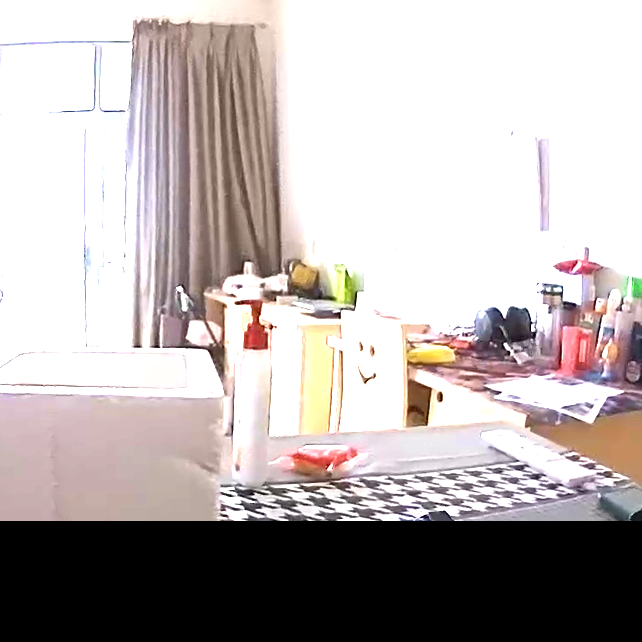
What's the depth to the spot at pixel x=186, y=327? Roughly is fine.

3.5 m.

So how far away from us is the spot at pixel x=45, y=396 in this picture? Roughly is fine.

0.3 m.

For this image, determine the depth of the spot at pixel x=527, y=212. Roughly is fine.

1.8 m.

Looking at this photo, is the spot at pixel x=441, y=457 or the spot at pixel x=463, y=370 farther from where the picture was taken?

The spot at pixel x=463, y=370.

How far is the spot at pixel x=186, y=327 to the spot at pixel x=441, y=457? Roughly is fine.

3.0 m.

